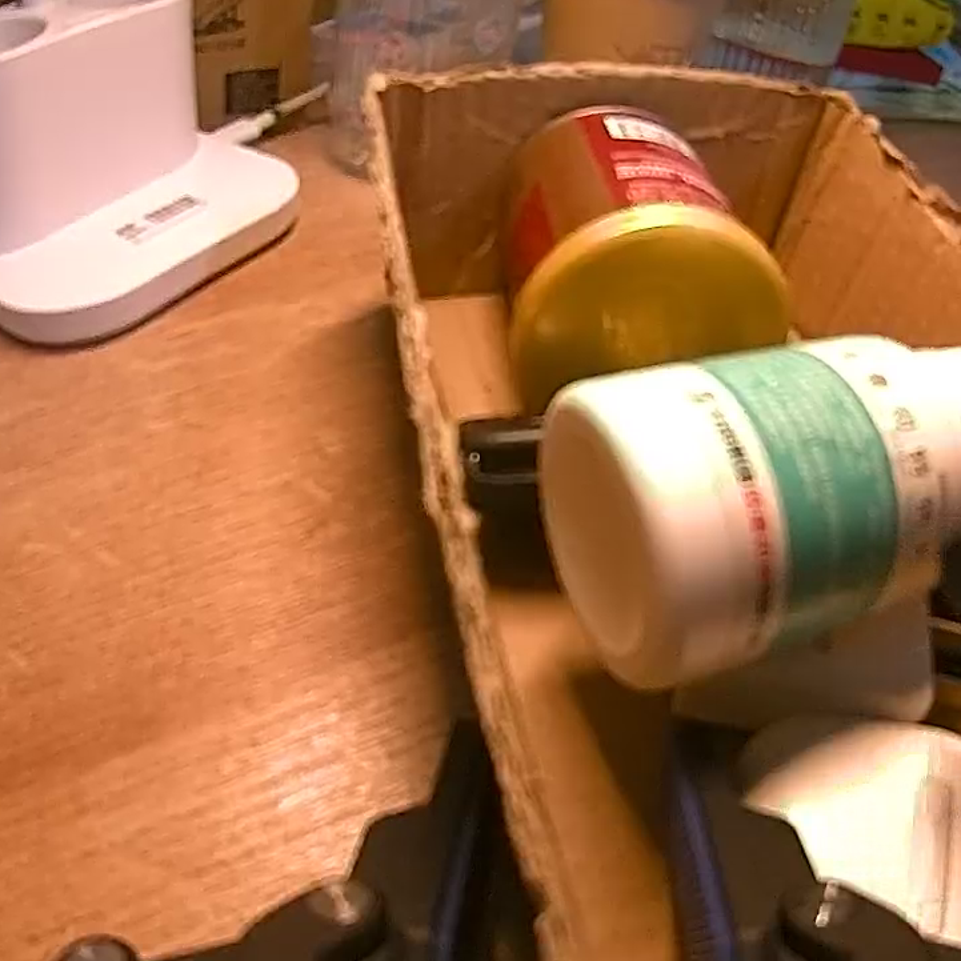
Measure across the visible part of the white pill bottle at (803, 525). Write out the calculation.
Physical span ≈ 3.8 cm
Edges: (772, 350), (823, 633)
Span in pixels = √((823 - 772)² + (633 - 350)²) = 288 px
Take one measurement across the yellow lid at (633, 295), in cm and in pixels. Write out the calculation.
Physical span ≈ 5.2 cm
Edges: (509, 331), (771, 257)
Span in pixels = √((771 - 509)² + (331 - 257)²) = 272 px
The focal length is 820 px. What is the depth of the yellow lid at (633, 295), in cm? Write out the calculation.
Distance from the camera = focal length × physical span / span in pixels = 820 × 5.2 / 272 = 15.7 cm
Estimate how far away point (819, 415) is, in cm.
9.8
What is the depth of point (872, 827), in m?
0.107
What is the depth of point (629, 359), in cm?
15.6
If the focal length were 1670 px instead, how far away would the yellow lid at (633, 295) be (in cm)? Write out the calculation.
Distance from the camera = focal length × physical span / span in pixels = 1670 × 5.2 / 272 = 31.9 cm
